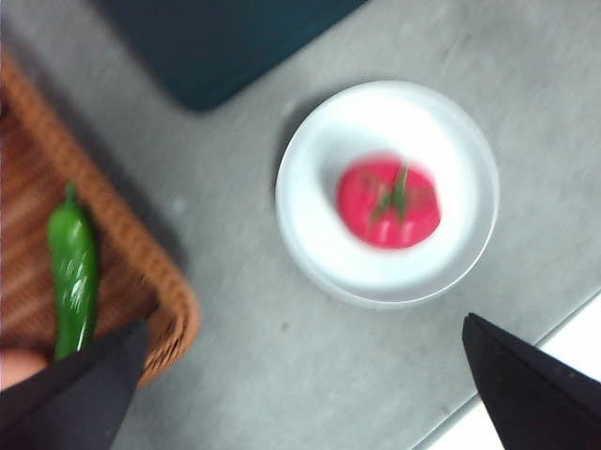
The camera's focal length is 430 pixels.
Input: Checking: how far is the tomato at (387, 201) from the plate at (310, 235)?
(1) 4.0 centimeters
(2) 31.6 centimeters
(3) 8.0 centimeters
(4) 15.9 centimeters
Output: 3
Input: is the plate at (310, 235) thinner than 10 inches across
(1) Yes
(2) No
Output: 1
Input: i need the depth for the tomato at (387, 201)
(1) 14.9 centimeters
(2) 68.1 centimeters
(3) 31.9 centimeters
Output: 3
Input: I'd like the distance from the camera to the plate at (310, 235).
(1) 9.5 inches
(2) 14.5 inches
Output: 2
